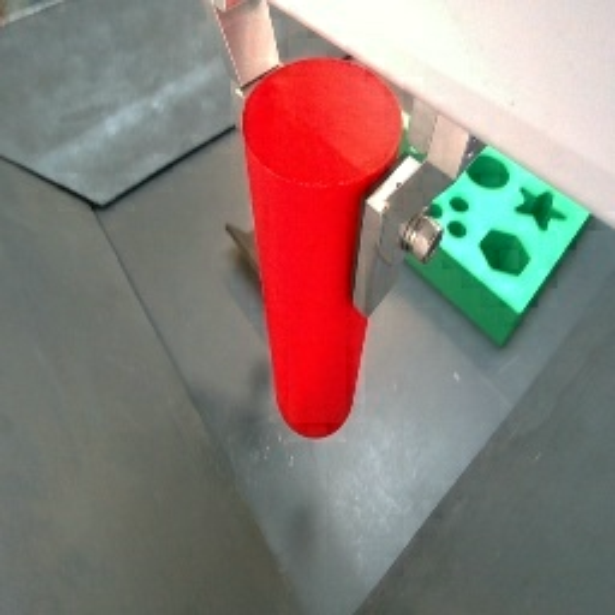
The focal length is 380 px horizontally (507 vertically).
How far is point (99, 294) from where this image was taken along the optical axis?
0.417 meters

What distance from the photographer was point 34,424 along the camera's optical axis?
0.906ft

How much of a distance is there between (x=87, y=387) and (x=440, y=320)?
36.5 cm

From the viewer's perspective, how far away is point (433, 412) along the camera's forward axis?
0.381 metres

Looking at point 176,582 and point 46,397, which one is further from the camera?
point 46,397

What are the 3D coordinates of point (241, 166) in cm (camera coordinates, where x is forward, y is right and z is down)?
(57.2, -9.0, -16.1)

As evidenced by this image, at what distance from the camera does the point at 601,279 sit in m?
0.445

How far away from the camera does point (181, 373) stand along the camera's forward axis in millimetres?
415

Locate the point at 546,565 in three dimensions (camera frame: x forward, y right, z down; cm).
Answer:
(24.2, 16.0, 12.6)

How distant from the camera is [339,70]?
12.7cm

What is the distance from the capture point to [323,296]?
13.7 cm

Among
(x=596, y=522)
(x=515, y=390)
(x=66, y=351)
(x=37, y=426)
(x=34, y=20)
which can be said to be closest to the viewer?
(x=596, y=522)

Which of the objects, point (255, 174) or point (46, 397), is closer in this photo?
point (255, 174)

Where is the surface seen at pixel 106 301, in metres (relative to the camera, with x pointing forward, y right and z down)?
(0.415, -0.215, -0.005)

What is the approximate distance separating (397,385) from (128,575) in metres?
0.273

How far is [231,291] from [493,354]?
0.306 meters

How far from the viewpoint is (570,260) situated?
0.461m

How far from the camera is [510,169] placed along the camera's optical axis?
46.7cm

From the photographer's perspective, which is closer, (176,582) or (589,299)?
(176,582)

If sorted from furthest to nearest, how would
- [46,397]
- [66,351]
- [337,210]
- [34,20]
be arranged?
1. [34,20]
2. [66,351]
3. [46,397]
4. [337,210]

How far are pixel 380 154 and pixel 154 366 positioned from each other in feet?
1.114

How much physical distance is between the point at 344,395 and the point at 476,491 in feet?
0.630

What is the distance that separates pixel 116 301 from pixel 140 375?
0.094m
